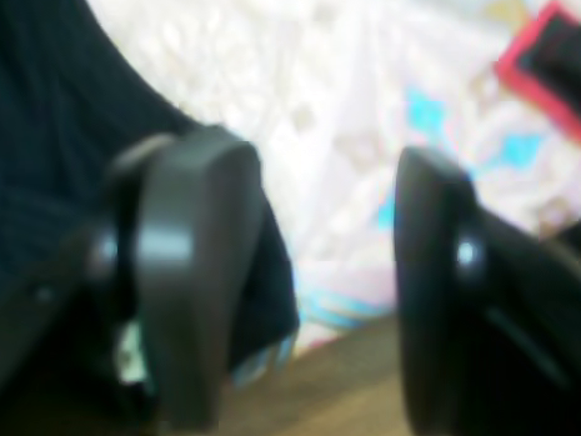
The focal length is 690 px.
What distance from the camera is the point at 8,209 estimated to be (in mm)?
225

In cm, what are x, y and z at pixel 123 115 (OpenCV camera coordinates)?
(-5.4, -3.3, 22.4)

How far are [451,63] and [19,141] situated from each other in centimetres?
14.2

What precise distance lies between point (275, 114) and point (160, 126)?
0.04 metres

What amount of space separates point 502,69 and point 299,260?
8.8cm

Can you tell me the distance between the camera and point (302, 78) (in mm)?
221

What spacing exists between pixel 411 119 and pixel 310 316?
0.07m

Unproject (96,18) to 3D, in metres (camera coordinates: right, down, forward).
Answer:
(-0.063, -0.065, 0.224)

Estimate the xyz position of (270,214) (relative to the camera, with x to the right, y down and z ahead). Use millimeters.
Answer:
(-6, -1, 219)

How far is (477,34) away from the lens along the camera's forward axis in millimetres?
218

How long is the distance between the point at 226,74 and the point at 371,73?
0.05 metres

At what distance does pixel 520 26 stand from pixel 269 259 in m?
0.11

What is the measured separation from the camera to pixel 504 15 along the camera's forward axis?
21.7 centimetres

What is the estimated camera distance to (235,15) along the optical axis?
0.728 ft

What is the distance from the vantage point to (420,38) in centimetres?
21.9

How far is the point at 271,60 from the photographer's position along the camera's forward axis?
221 mm

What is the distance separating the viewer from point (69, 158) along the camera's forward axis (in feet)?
0.74

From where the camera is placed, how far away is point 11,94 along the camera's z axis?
0.23 metres
